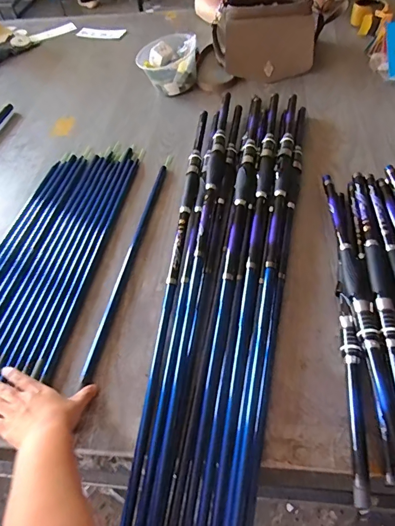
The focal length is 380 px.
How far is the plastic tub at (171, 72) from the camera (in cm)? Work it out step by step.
Opposite edges: (170, 34), (170, 96)
Physical span ≈ 16.9 cm
Span in the image = 96 - 34 = 62 px
Distance = focal length * physical span / span in the image = 380 * 16.9 / 62 = 103.6 cm
